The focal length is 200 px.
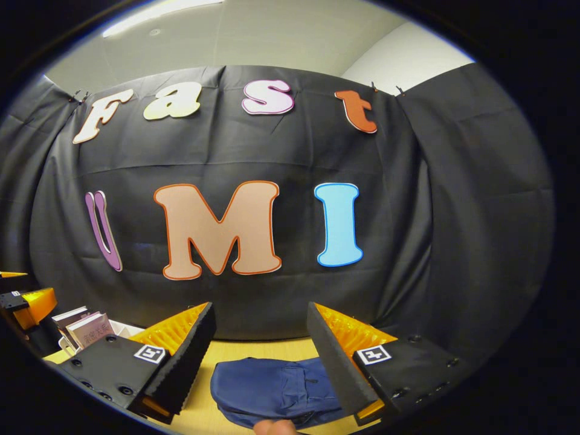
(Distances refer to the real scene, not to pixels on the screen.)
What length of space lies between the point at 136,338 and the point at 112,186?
708 millimetres

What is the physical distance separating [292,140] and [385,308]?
820mm

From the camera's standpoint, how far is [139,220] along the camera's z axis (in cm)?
48.4

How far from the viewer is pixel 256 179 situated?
0.569 meters

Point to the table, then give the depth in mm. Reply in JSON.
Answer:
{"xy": [255, 349], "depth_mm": 557}

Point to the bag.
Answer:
(273, 389)

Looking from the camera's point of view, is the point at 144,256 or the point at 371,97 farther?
the point at 371,97

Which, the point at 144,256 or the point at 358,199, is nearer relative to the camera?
the point at 144,256

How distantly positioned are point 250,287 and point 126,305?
0.533 meters

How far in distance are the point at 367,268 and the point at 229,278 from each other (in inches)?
18.31

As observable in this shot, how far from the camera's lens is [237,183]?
553 millimetres

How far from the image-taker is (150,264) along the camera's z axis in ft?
1.604

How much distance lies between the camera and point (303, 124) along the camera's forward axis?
2.063ft

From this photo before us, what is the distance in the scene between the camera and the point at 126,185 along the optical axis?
47.2cm

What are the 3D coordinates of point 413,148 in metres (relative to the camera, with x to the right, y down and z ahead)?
(0.630, -0.391, 0.770)

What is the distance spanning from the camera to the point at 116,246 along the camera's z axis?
46.3 centimetres

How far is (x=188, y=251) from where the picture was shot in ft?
1.665

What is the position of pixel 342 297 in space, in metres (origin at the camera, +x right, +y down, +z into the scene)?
(0.191, 0.313, 0.610)

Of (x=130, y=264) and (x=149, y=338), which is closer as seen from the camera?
(x=149, y=338)
